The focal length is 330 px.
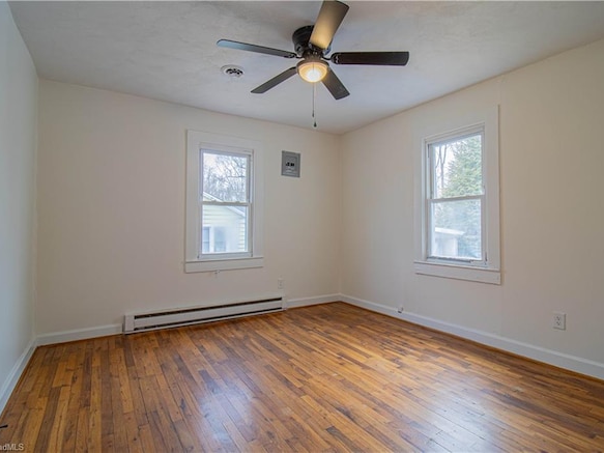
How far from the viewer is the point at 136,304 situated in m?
3.74

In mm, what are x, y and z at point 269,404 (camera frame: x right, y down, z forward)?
(-208, 1165, 2194)

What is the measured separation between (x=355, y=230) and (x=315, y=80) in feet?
9.20

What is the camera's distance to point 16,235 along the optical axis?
259 cm

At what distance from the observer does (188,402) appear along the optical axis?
2.23 meters

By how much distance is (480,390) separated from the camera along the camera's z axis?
7.70 feet

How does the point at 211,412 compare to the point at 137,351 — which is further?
the point at 137,351

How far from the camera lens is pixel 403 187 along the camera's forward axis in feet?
13.6

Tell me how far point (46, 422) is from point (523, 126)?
4.17 meters

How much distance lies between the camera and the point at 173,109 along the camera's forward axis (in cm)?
397

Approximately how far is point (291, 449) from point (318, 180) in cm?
384

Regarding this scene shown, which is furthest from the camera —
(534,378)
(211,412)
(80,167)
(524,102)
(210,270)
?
(210,270)

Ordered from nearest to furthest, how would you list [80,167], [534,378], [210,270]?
1. [534,378]
2. [80,167]
3. [210,270]

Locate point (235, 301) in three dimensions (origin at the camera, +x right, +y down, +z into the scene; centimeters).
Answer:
(-85, 96, 433)

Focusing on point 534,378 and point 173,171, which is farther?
point 173,171

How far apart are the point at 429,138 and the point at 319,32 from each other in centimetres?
225

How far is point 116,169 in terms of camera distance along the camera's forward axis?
3659mm

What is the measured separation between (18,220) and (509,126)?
424 cm

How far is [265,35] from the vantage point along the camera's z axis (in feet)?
8.34

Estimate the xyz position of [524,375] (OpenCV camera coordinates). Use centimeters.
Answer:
(174, 116, 257)

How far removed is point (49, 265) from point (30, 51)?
1.91m

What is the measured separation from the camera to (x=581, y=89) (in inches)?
103

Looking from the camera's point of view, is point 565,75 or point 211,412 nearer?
point 211,412
